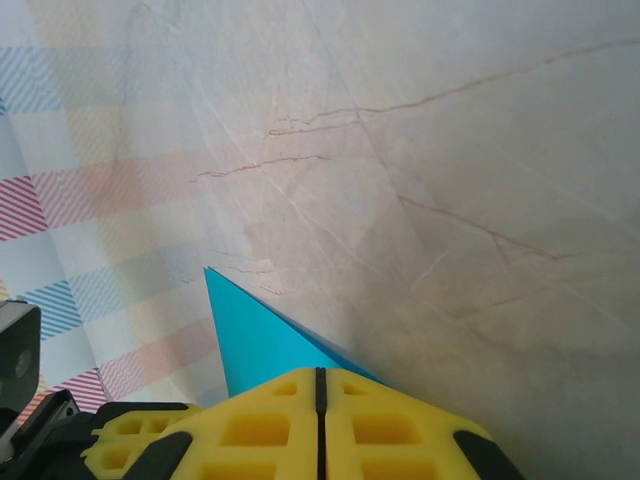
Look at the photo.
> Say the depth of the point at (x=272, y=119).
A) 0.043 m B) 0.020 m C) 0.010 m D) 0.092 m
D) 0.092 m
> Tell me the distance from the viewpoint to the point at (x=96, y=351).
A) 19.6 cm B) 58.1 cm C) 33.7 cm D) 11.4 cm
B) 58.1 cm
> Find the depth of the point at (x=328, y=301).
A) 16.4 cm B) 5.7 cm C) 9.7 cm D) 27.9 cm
C) 9.7 cm
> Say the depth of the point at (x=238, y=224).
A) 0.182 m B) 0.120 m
B) 0.120 m
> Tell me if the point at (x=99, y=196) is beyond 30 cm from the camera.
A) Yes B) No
B) No
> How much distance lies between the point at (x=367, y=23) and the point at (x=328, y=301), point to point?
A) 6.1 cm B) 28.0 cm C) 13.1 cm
A) 6.1 cm
